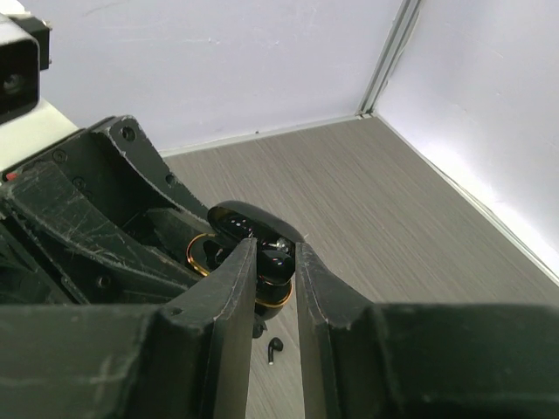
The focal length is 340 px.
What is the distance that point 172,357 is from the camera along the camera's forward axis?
46 millimetres

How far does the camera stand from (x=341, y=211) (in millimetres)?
603

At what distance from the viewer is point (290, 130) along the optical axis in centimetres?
73.4

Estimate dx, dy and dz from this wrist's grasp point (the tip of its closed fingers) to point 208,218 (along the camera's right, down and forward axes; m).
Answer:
(-0.034, -0.013, 0.025)

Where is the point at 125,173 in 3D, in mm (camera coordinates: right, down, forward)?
(-82, -19, 178)

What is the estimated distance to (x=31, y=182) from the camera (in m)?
0.136

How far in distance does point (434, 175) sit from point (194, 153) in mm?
500

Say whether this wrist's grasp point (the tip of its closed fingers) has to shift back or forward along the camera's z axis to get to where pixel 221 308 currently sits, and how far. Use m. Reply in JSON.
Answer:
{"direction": "back", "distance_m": 0.072}

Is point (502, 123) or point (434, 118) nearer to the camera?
point (502, 123)

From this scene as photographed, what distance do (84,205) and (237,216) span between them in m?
0.068

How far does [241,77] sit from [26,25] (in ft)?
1.785

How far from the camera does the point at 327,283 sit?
95 millimetres

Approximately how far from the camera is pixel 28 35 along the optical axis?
0.446ft

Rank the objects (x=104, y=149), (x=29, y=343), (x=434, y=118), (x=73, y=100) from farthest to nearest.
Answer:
1. (x=434, y=118)
2. (x=73, y=100)
3. (x=104, y=149)
4. (x=29, y=343)

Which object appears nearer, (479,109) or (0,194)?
(0,194)

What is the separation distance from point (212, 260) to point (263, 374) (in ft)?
0.956

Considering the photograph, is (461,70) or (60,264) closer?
(60,264)

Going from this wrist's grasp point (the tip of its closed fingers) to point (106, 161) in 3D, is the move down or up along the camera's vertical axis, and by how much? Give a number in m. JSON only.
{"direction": "up", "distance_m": 0.043}

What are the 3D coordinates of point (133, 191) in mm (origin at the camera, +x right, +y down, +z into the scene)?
(-80, -10, 185)

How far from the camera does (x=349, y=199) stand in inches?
24.72

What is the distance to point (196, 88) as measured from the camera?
0.626 metres

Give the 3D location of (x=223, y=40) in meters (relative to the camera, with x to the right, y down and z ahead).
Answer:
(-0.099, -0.289, 0.583)

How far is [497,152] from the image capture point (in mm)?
665

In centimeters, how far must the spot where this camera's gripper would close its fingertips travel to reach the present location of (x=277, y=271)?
1.0

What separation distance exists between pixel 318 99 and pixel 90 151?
0.701 m

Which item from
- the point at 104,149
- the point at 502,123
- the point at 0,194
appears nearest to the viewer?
the point at 0,194

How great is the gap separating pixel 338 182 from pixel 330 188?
0.086 ft
